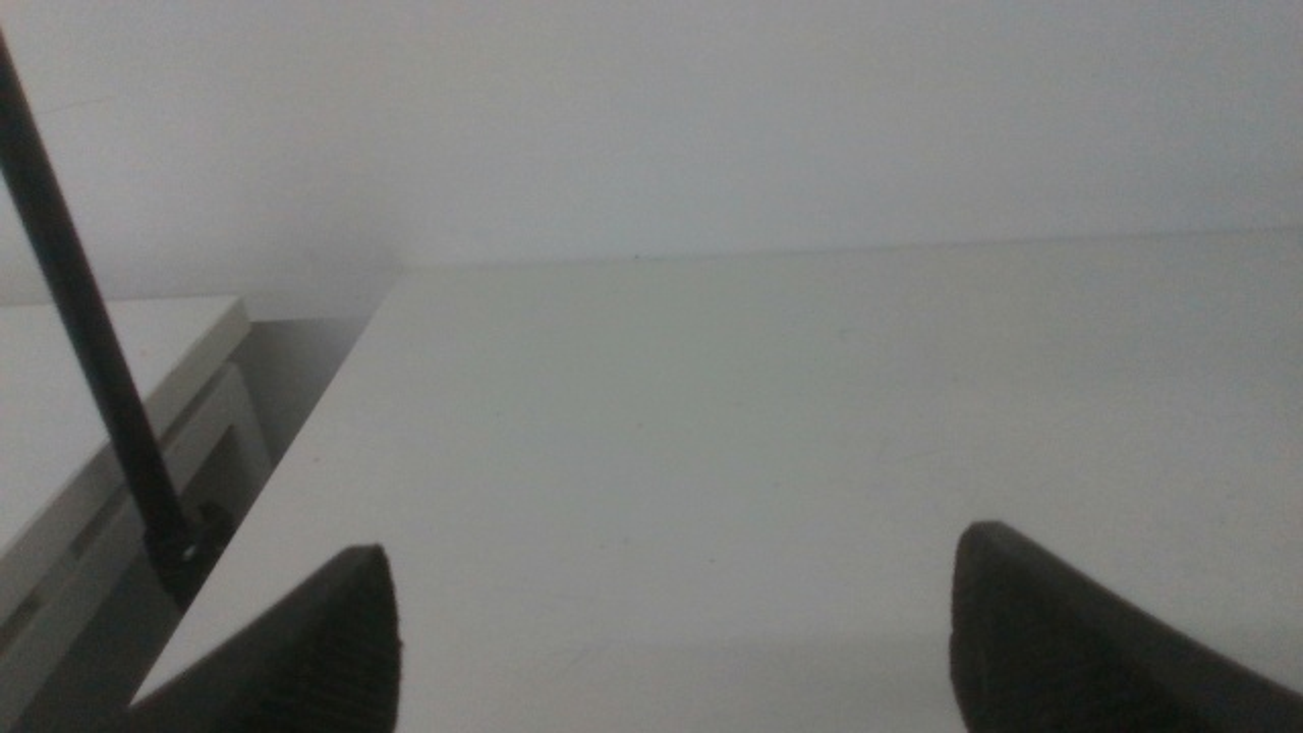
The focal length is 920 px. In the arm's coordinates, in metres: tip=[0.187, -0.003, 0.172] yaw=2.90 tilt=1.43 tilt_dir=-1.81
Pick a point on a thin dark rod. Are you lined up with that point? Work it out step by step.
Thin dark rod: at (92, 347)
Where the gripper would land if lowered vertically: below the image
Gap right in the image ≈ -0.265 m
Gap up in the image ≈ 0.295 m
Image right, in the arm's axes = (cos(yaw), sin(yaw)) = (cos(2.90), sin(2.90)) = (-0.971, 0.239)
Image up, in the arm's axes = (-sin(yaw), cos(yaw)) = (-0.239, -0.971)
Move = gap right × image right + gap up × image up = -0.265 × (-0.971, 0.239) + 0.295 × (-0.239, -0.971) = (0.187, -0.350) m
Goal = tip + move = (0.187, -0.003) + (0.187, -0.350) = (0.374, -0.353) m
Distance to move = √(0.187² + (-0.350)²) = 0.397 m
Lined up (within 0.02 m)? 0.397 ≥ 0.02, so no
